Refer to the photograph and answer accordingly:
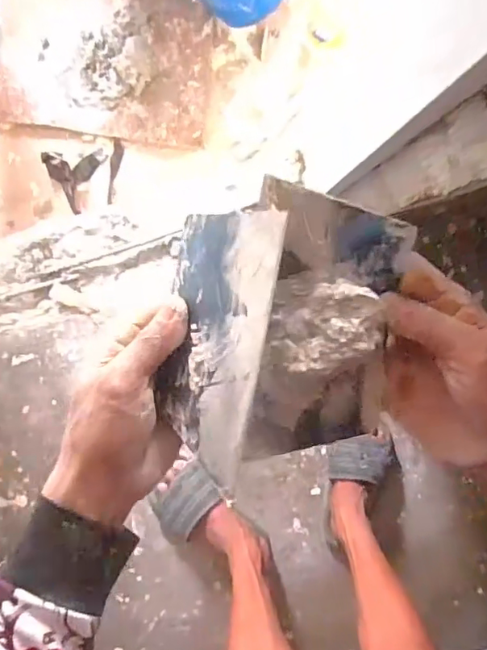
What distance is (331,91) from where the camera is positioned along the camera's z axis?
116.1 cm

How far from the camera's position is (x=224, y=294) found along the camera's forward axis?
0.277m

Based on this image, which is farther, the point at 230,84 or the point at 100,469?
the point at 230,84

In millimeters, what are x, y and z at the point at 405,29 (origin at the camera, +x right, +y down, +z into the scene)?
(327, -598, 1055)

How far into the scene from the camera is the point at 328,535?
3.383 feet

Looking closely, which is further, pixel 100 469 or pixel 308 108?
pixel 308 108

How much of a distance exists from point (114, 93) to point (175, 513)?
93.8 cm

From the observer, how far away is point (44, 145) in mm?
1240

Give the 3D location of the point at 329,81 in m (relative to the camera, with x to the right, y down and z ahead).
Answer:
(0.190, -0.537, 1.153)

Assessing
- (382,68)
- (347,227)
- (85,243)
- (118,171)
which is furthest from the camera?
(118,171)

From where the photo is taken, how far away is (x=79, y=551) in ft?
0.974

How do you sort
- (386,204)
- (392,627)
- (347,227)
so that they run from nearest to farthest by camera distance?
(347,227) → (386,204) → (392,627)

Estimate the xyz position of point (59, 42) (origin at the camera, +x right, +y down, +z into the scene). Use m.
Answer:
(-0.431, -0.661, 1.219)

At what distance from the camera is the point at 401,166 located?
54.6 centimetres

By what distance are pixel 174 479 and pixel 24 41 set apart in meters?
1.049

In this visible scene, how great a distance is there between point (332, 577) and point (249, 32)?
120.6 centimetres

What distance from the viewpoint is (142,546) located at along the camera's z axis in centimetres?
103.8

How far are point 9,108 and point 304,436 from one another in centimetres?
124.8

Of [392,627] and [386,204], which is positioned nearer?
[386,204]

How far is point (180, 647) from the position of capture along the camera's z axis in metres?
1.042

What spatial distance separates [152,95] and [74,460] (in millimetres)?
1116

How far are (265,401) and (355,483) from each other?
2.432ft

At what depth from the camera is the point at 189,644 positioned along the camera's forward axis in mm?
1044
